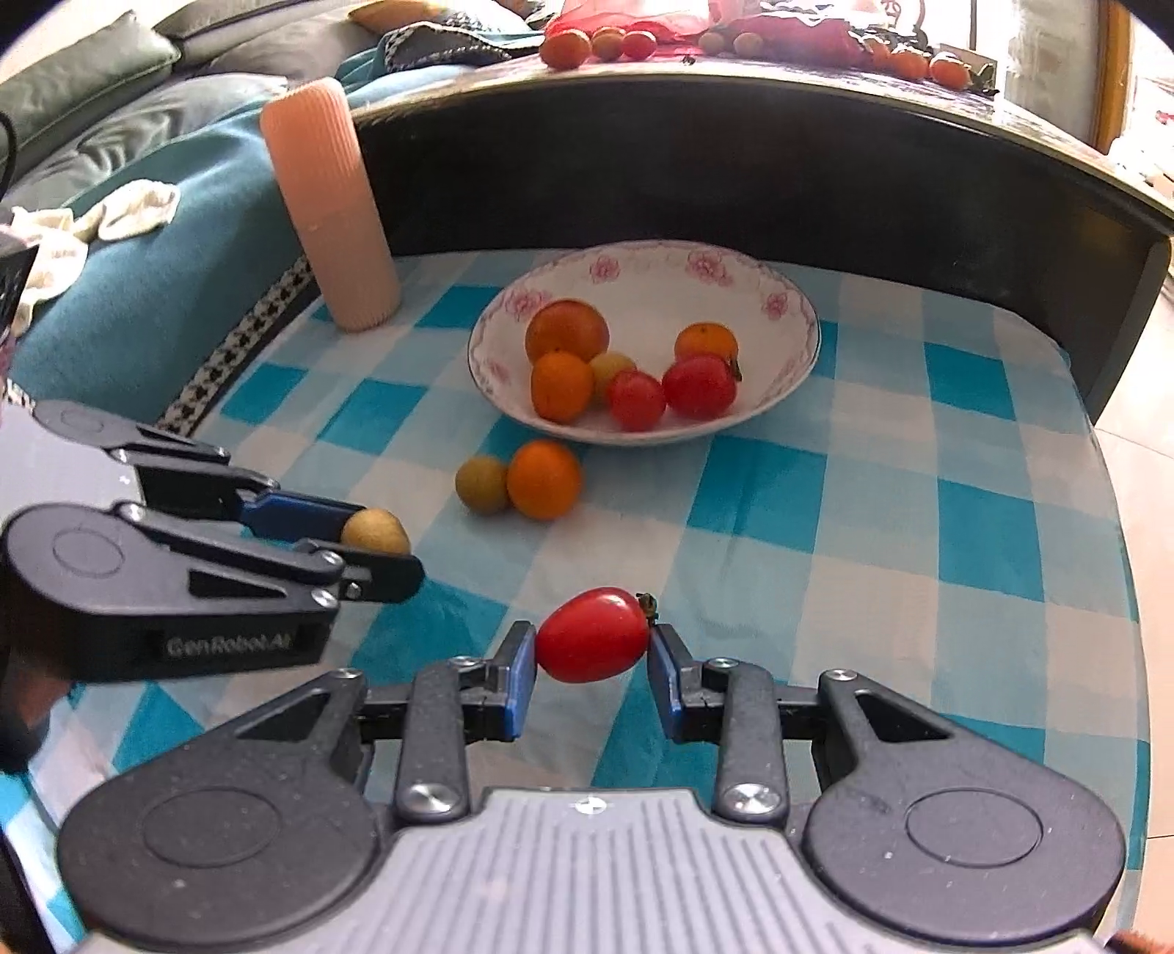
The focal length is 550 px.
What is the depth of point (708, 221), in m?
0.330
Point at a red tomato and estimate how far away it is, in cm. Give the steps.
Pixel: (593, 635)
Opposite edges: (596, 588), (596, 681)
Apparent span = 681 - 588 = 93 px
Real span ≈ 2.4 cm
Depth = focal length × real span / apparent span = 550 × 2.4 / 93 = 14.2 cm
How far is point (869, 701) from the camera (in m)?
0.079
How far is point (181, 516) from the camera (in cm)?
15.1
